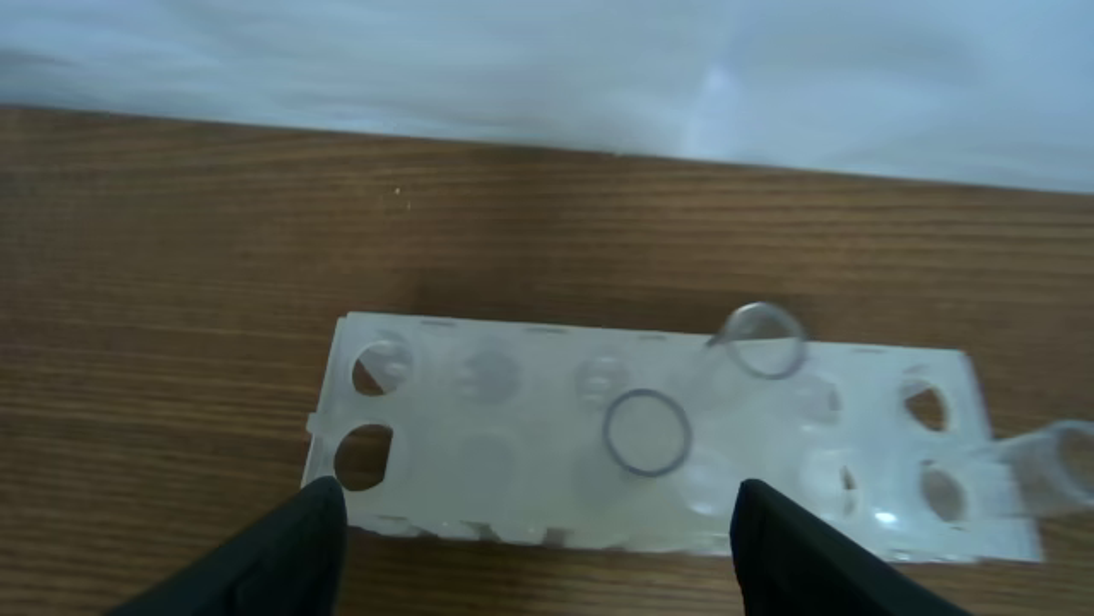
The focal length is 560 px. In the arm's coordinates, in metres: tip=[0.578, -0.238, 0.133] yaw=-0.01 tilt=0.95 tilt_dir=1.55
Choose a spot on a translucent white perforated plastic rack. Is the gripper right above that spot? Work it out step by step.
Translucent white perforated plastic rack: at (503, 473)
Where the gripper would land: (531, 541)
Gap right in the image ≈ -0.008 m
Gap up in the image ≈ 0.016 m
Image right, in the arm's axes = (cos(yaw), sin(yaw)) = (cos(-0.01), sin(-0.01)) = (1.000, -0.010)
Image up, in the arm's axes = (-sin(yaw), cos(yaw)) = (0.010, 1.000)
Move = gap right × image right + gap up × image up = -0.008 × (1.000, -0.010) + 0.016 × (0.010, 1.000) = (-0.008, 0.016) m
Goal = tip + move = (0.578, -0.238) + (-0.008, 0.016) = (0.570, -0.222) m
Length of the move = √((-0.008)² + 0.016²) = 0.018 m
Lined up (within 0.02 m)? 0.018 < 0.02, so yes
